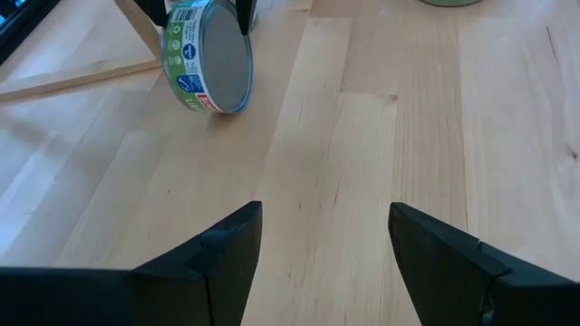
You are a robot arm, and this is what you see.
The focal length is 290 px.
Keeping the gripper fixed, does the smooth grey lid need to slide rightward to come in line with it? True or false?
True

which way to slide the green-labelled round metal tin near (x=206, y=48) so it lines up with the gripper, left or right in the photo?
Right

